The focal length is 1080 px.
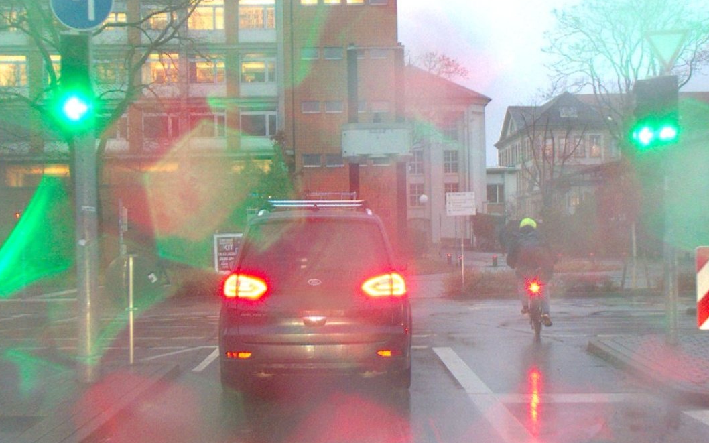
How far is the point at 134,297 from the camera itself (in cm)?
1133

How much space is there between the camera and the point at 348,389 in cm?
949

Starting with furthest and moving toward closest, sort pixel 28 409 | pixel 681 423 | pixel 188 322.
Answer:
1. pixel 681 423
2. pixel 188 322
3. pixel 28 409

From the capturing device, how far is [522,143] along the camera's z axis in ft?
45.4

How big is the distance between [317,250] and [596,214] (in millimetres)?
2801

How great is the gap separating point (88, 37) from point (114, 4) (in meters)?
0.39

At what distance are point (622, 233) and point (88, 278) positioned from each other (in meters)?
41.2

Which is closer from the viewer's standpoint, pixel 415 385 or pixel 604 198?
pixel 415 385

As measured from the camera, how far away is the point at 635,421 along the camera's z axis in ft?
33.5

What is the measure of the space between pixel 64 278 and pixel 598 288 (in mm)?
44626

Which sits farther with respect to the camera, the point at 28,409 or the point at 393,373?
the point at 393,373

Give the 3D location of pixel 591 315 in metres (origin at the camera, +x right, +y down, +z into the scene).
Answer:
(2.29, 0.87, 10.44)

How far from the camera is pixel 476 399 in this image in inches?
398

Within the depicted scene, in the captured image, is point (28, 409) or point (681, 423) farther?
point (681, 423)

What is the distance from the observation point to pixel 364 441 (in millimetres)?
9408

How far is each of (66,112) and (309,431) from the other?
151ft

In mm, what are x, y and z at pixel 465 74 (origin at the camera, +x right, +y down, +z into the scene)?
(1402, -1767, 13641)

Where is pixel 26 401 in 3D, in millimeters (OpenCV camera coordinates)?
(-2852, 1488, 9451)

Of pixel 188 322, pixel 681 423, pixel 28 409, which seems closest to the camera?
pixel 28 409

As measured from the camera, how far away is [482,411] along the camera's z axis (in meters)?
9.37

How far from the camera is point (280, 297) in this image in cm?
958

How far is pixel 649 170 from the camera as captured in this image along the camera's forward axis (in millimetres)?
10345

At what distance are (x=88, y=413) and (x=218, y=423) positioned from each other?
139cm
